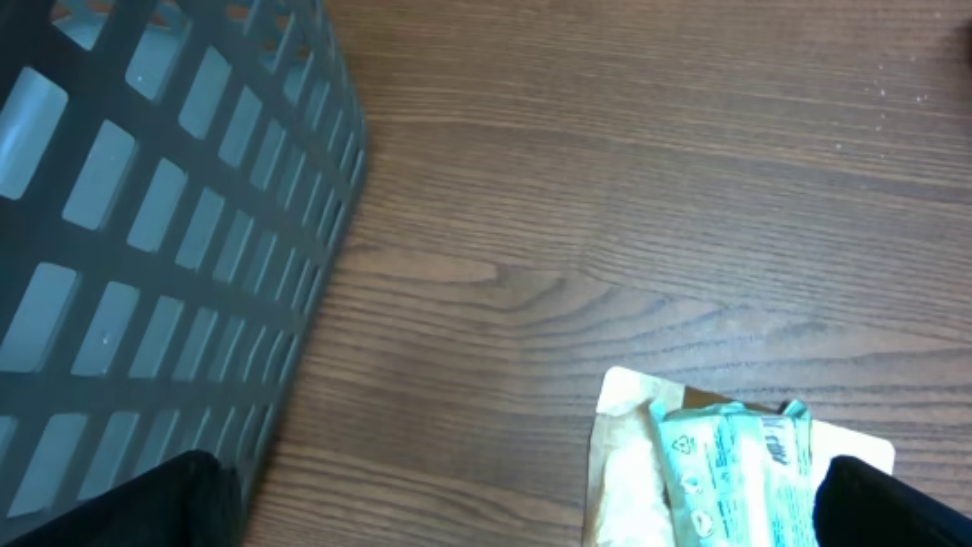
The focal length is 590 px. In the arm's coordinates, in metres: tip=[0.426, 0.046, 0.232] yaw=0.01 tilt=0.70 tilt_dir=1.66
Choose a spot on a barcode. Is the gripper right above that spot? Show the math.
Barcode: at (773, 422)
Where the gripper would land: (535, 445)
Gap right in the image ≈ 0.119 m
Gap up in the image ≈ 0.013 m
Image right, in the arm's axes = (cos(yaw), sin(yaw)) = (cos(0.01), sin(0.01)) = (1.000, 0.010)
Image up, in the arm's axes = (-sin(yaw), cos(yaw)) = (-0.010, 1.000)
Move = gap right * image right + gap up * image up = 0.119 * (1.000, 0.010) + 0.013 * (-0.010, 1.000) = (0.119, 0.014) m
New position = tip + move = (0.426, 0.046) + (0.119, 0.014) = (0.545, 0.060) m
Distance to move = sqrt(0.119^2 + 0.014^2) = 0.120 m
Lined up (within 0.02 m)? 0.120 >= 0.02, so no
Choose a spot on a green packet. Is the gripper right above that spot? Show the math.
Green packet: at (736, 451)
Where the gripper would land: (535, 445)
Gap right in the image ≈ 0.098 m
Gap up in the image ≈ -0.001 m
Image right, in the arm's axes = (cos(yaw), sin(yaw)) = (cos(0.01), sin(0.01)) = (1.000, 0.010)
Image up, in the arm's axes = (-sin(yaw), cos(yaw)) = (-0.010, 1.000)
Move = gap right * image right + gap up * image up = 0.098 * (1.000, 0.010) + (-0.001) * (-0.010, 1.000) = (0.098, 0.000) m
New position = tip + move = (0.426, 0.046) + (0.098, 0.000) = (0.524, 0.046) m
Distance to move = sqrt(0.098^2 + 0.000^2) = 0.098 m
Lined up (within 0.02 m)? 0.098 >= 0.02, so no
